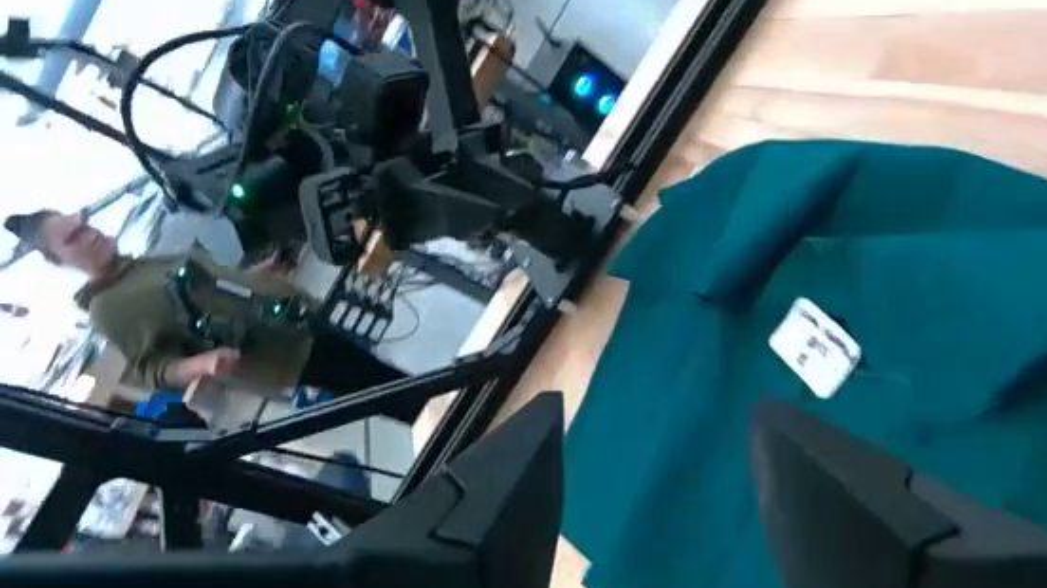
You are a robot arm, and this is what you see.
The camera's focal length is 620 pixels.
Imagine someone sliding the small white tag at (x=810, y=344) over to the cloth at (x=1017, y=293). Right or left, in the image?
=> right
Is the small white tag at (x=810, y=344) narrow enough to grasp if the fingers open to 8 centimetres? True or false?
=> true
